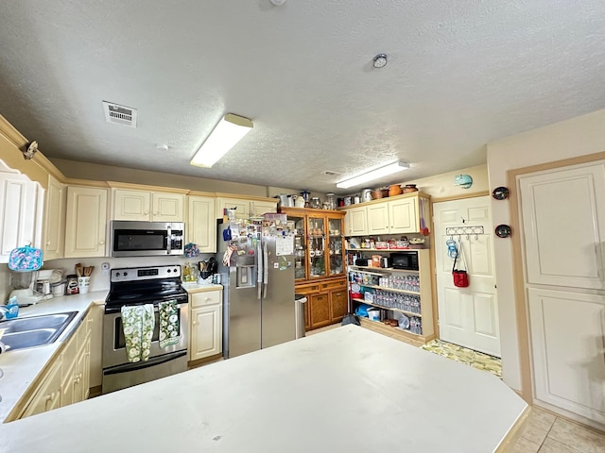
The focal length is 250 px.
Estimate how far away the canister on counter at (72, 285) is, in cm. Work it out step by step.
Opposite edges: (70, 274), (72, 294)
True size: about 23.2 cm
Size in the image = sqrt((72 - 70)^2 + (294 - 274)^2) = 20 px
Depth = focal length * true size / size in the image = 250 * 23.2 / 20 = 290.0 cm
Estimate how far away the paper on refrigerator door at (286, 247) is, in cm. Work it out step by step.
Opposite edges: (284, 236), (284, 255)
True size: about 26.7 cm
Size in the image = 255 - 236 = 19 px
Depth = focal length * true size / size in the image = 250 * 26.7 / 19 = 351.3 cm
